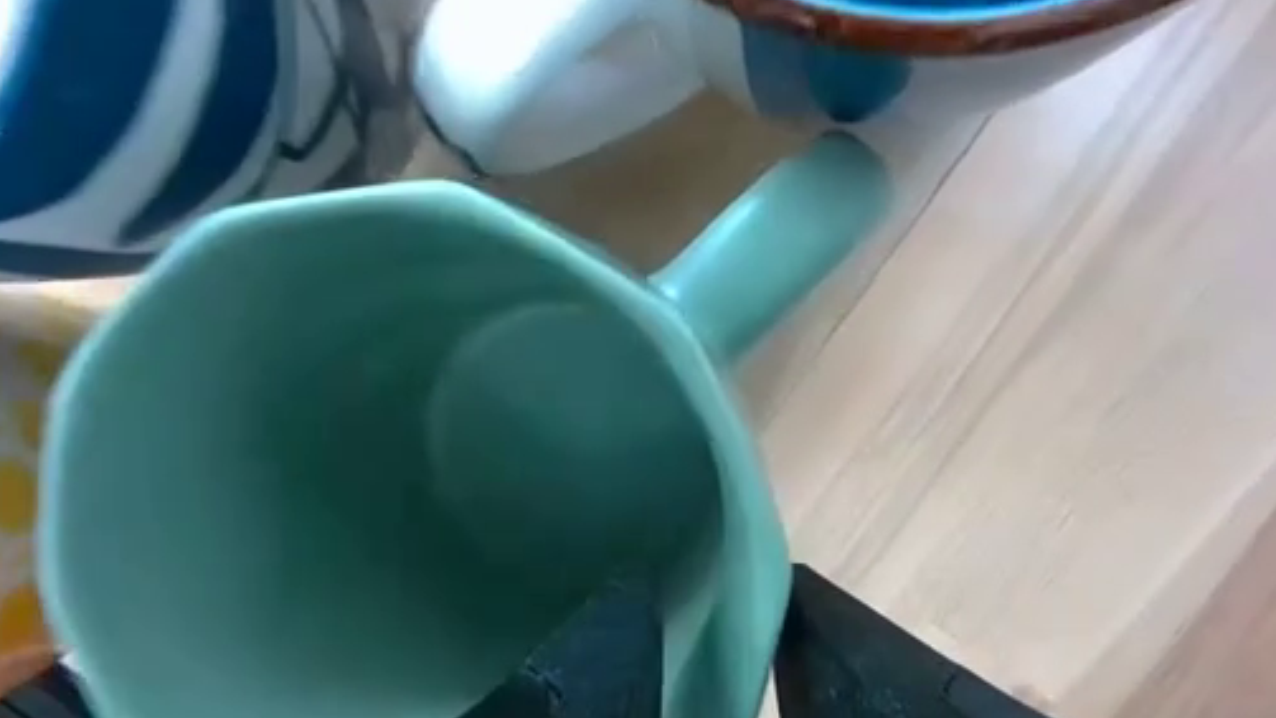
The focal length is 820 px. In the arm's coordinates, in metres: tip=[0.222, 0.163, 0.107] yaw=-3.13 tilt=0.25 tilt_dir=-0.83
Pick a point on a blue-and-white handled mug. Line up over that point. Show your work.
Blue-and-white handled mug: pixel (64, 120)
Spot straight below the gripper: (765, 460)
Error right in the image ≈ -0.068 m
Error up in the image ≈ 0.058 m
Image right, in the arm's axes = (cos(yaw), sin(yaw)) = (cos(-3.13), sin(-3.13)) = (-1.000, -0.012)
Image up, in the arm's axes = (-sin(yaw), cos(yaw)) = (0.012, -1.000)
Move = error right × image right + error up × image up = -0.068 × (-1.000, -0.012) + 0.058 × (0.012, -1.000) = (0.069, -0.057) m
Goal = tip + move = (0.222, 0.163) + (0.069, -0.057) = (0.291, 0.106) m
Distance to move = √(0.069² + (-0.057)²) = 0.089 m
Already lined up (within 0.02 m)? 0.089 ≥ 0.02, so no
